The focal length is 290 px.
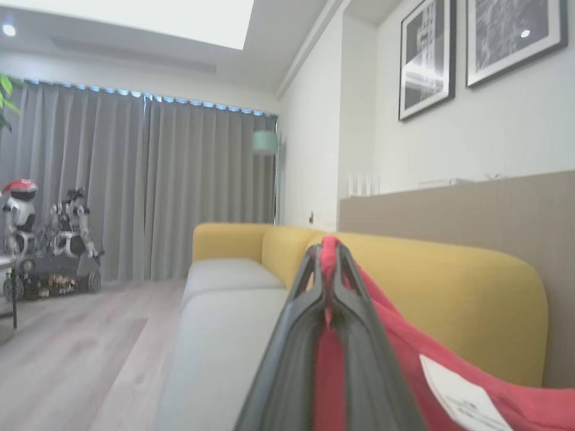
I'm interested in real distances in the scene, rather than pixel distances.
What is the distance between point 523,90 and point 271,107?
3.220 meters

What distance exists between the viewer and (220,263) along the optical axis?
8.066ft

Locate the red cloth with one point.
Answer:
(481,389)

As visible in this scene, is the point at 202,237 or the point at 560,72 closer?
the point at 560,72

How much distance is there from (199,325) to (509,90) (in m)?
1.485

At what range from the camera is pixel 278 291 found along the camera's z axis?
1.546 m

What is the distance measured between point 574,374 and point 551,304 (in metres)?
0.166

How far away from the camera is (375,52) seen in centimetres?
206.0

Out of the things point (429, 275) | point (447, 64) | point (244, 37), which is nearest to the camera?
point (429, 275)

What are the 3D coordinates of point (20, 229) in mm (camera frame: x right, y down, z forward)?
(-2452, 132, 2904)

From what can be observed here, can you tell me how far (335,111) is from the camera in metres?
2.067

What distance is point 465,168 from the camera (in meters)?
1.258

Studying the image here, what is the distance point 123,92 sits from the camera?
11.402ft

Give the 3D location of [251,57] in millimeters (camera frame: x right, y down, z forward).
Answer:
(-363, -1621, 3121)

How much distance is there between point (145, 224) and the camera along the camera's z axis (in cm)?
348.5

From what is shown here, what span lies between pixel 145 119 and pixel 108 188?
0.871 meters

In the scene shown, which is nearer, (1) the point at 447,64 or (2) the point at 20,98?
(1) the point at 447,64

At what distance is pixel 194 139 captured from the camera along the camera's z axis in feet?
12.005
